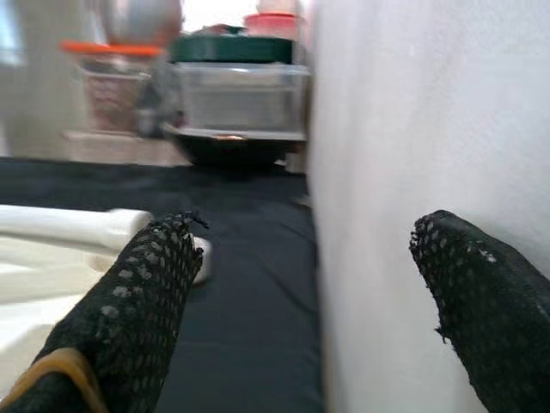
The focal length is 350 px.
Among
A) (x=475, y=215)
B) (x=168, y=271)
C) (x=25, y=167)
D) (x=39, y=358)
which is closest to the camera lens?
(x=39, y=358)

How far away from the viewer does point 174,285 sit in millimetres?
76

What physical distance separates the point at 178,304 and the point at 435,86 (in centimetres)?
12.3

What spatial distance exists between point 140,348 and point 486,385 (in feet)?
0.22

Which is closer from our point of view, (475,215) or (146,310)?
(146,310)

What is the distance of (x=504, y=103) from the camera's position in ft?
0.30

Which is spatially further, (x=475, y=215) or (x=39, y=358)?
(x=475, y=215)

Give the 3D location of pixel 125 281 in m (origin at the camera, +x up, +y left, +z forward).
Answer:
(-0.014, 0.028, 0.064)

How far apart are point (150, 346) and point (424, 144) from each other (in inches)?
5.04

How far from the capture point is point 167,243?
0.08 m

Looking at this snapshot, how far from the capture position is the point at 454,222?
0.09 m

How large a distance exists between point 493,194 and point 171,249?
0.282ft

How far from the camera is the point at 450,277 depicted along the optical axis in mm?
82

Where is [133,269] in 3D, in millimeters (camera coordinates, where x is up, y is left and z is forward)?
(-13, 28, 67)

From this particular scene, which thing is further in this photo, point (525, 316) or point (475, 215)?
point (475, 215)

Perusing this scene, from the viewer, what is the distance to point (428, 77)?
0.14 metres

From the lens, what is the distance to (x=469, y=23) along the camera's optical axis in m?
0.11

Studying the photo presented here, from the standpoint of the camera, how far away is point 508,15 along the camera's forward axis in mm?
92

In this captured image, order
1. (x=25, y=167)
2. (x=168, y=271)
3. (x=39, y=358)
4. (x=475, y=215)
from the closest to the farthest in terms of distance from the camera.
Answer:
1. (x=39, y=358)
2. (x=168, y=271)
3. (x=475, y=215)
4. (x=25, y=167)

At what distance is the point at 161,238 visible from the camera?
77 mm

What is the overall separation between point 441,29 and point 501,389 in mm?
123

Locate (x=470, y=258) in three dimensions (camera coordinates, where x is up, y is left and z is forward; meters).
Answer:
(-0.012, -0.041, 0.074)
